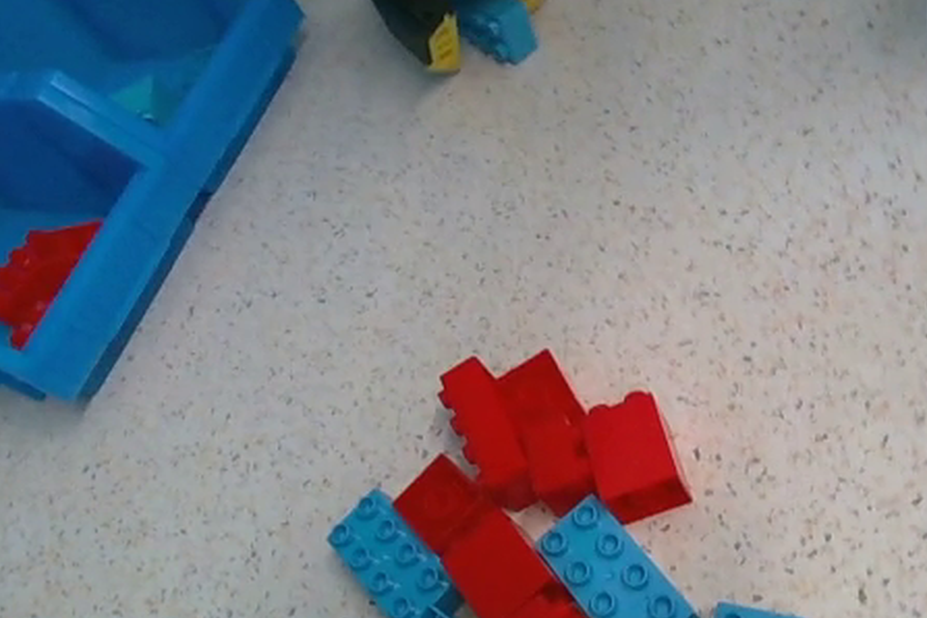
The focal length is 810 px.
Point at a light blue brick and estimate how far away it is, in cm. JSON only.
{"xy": [643, 616], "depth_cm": 29.6}
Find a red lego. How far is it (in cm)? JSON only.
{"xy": [629, 446], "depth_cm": 31.7}
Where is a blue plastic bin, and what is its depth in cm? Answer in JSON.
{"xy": [104, 57], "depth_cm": 64.7}
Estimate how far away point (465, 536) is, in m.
0.321
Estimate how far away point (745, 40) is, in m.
0.442
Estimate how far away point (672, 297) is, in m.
0.379
